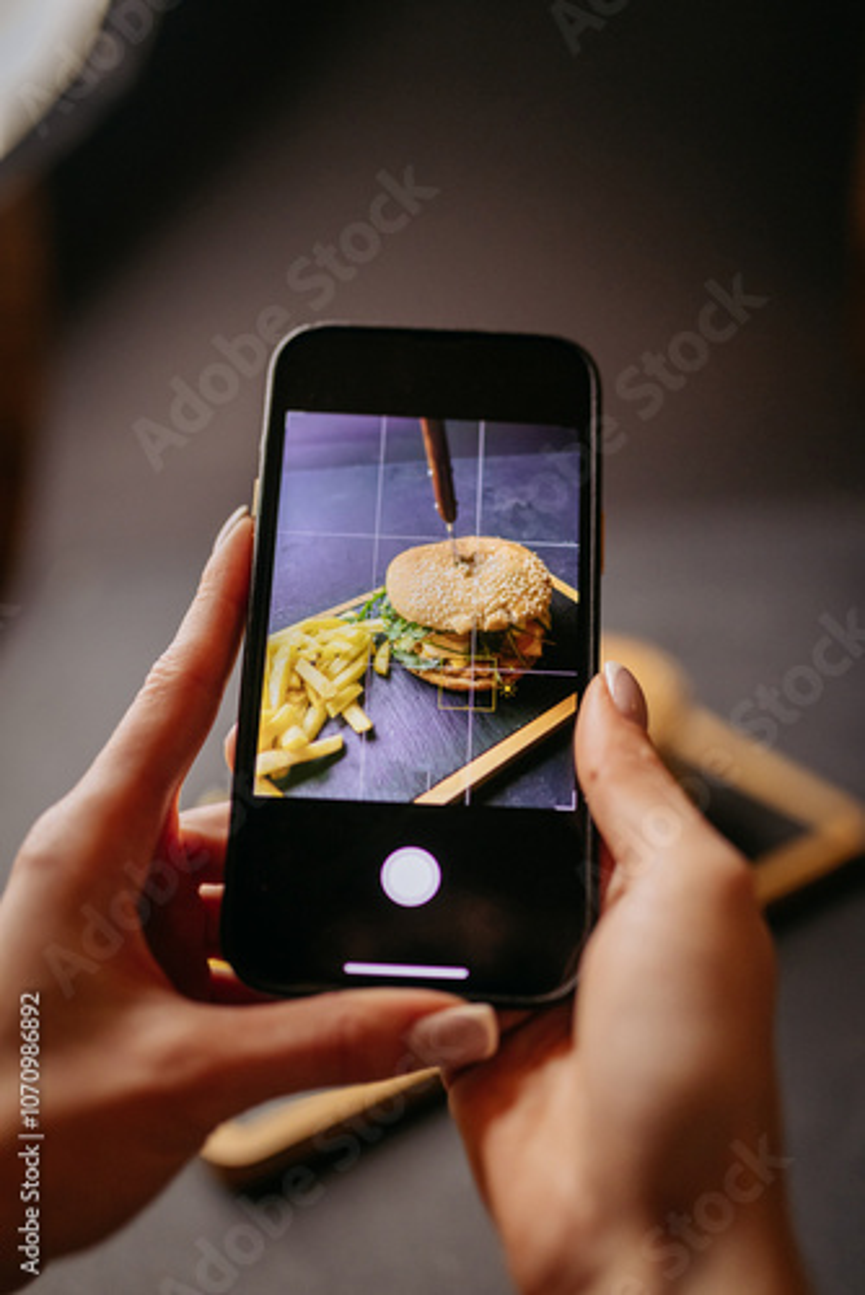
Q1. Please tell me the depth of the black smartphone seen at 420,666 as seen from the camera. (in cm)
A1. 28.9 cm

Q2. Measured from the camera, is point 798,1089 farther than point 283,708?
A2. yes

Q3. What is the true 3D distance from point 607,770 to the black smartphone seen at 420,666 in cm?
A3. 4.7 cm

